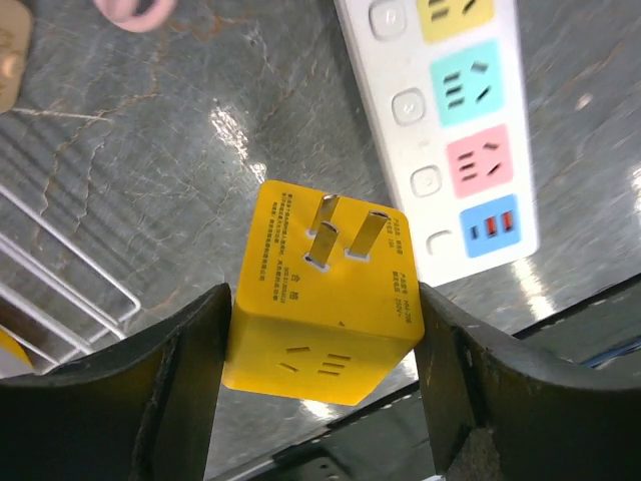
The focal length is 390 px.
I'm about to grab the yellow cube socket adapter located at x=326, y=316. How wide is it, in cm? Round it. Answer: 6 centimetres
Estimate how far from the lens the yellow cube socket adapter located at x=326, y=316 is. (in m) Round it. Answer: 0.12 metres
